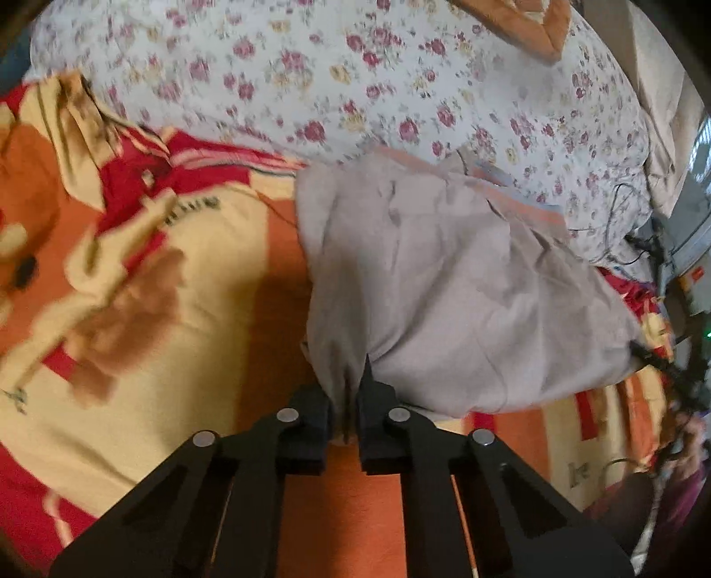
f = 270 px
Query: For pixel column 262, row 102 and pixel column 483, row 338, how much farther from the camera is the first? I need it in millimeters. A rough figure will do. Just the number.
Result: 77
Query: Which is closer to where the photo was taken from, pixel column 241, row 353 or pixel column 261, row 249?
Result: pixel column 241, row 353
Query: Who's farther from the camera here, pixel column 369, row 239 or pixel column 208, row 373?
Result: pixel column 369, row 239
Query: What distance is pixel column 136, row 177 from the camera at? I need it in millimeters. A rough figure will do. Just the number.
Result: 200
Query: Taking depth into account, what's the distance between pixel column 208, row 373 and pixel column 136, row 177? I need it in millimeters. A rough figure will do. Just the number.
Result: 220
